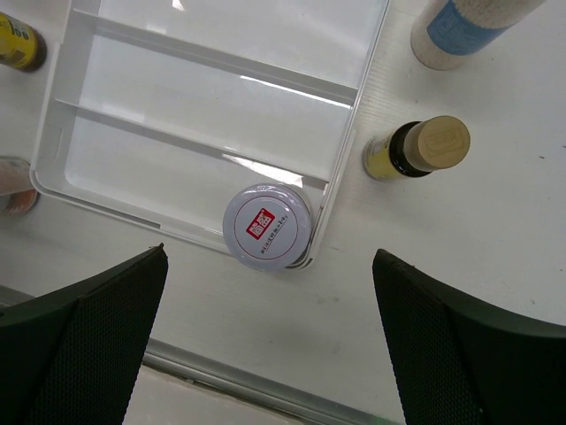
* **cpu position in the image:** No cpu in view.
* **distance from camera to the red label:** 23.9 centimetres.
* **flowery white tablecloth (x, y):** Not found.
